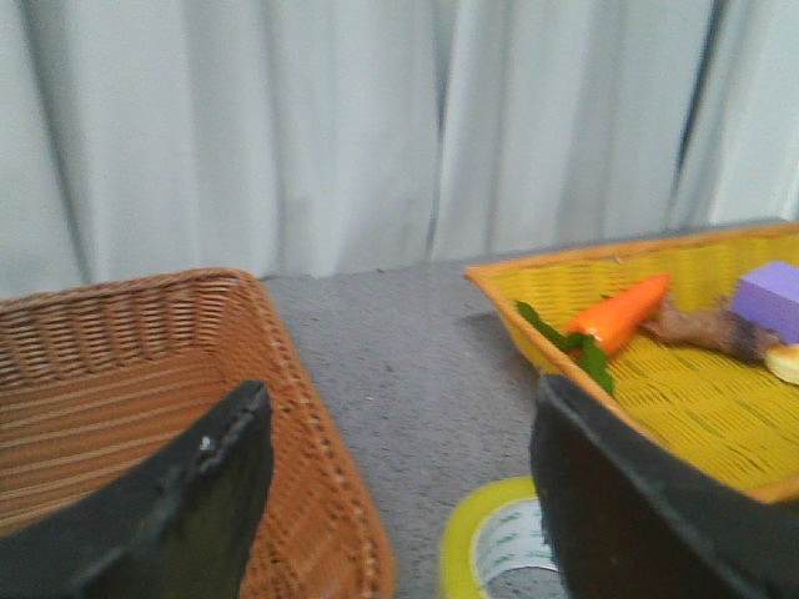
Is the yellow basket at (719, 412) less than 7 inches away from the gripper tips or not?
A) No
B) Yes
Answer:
A) No
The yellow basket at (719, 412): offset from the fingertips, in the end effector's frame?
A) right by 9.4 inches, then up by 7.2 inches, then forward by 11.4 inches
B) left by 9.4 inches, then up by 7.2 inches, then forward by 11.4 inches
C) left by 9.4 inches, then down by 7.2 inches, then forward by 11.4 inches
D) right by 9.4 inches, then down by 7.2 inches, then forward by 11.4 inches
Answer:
D) right by 9.4 inches, then down by 7.2 inches, then forward by 11.4 inches
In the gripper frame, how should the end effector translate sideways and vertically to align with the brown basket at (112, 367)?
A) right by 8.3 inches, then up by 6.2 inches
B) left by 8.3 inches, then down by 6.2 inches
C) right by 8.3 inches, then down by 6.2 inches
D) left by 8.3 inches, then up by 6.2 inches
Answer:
B) left by 8.3 inches, then down by 6.2 inches
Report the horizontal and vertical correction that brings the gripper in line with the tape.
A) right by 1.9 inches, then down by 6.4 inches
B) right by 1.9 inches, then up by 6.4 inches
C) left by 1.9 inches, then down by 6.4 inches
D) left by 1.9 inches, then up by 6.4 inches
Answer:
A) right by 1.9 inches, then down by 6.4 inches
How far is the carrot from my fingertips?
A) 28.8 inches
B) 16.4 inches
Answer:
B) 16.4 inches
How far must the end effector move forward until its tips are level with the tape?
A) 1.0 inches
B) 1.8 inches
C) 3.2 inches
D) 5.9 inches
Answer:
D) 5.9 inches
